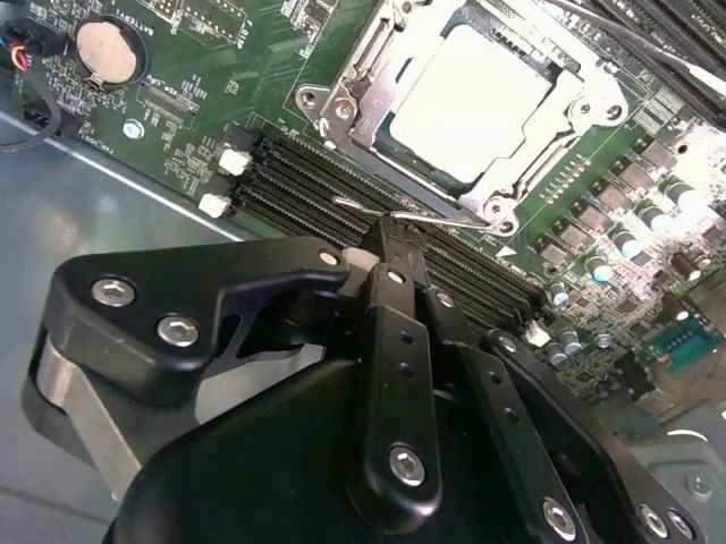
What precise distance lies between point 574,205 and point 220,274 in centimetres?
14.8

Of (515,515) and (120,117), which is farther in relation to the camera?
(120,117)

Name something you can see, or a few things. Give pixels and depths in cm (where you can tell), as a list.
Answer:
- coin battery (109, 52): 15.1 cm
- thin wire locking lever (433, 220)
- cpu cover (361, 95): 15.6 cm

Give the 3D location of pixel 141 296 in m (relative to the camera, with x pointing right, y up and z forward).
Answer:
(-0.035, -0.004, 0.072)

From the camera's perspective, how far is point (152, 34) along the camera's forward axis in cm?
15.3

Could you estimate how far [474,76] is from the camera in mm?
148

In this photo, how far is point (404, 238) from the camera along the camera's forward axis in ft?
0.487

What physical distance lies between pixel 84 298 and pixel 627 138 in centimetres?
17.8

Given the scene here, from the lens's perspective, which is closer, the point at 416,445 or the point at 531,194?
the point at 416,445

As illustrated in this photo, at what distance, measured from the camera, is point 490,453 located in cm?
7.5

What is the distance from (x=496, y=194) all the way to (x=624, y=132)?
5.0cm

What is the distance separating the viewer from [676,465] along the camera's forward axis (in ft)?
0.590

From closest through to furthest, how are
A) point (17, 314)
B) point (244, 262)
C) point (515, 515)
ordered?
point (515, 515) → point (244, 262) → point (17, 314)

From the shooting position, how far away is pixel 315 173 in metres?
0.176

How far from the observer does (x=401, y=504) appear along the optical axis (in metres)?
0.057

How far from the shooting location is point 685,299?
7.84 inches

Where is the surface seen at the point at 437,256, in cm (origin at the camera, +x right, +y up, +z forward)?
(3.3, 0.6, 19.4)
